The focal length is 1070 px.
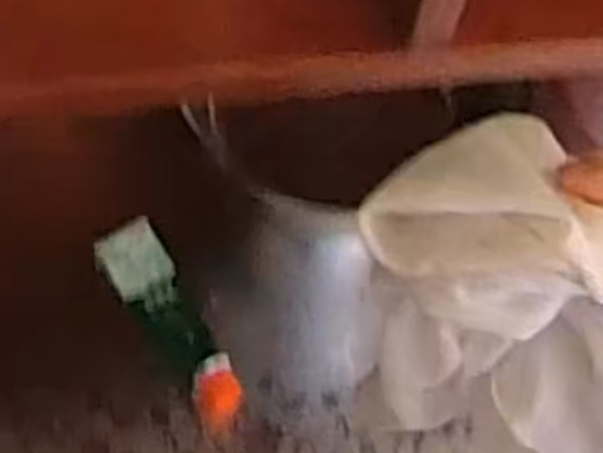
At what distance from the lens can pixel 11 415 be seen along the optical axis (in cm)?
73.8

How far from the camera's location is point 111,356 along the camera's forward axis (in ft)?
2.535

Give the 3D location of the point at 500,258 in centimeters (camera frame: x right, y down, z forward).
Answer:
(6.1, 1.0, 34.3)

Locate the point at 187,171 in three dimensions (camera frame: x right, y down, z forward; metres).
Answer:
(-0.084, -0.041, 0.783)

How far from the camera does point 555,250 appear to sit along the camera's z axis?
0.335 meters

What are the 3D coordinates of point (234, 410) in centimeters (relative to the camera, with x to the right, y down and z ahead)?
(-4.8, 12.9, 75.0)

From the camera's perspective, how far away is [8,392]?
74.7 centimetres

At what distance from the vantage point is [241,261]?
785 millimetres

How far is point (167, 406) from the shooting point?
2.464ft

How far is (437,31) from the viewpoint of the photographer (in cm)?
49.1

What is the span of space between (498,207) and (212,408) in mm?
436

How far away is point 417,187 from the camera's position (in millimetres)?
361

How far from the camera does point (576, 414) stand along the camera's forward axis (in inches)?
15.80
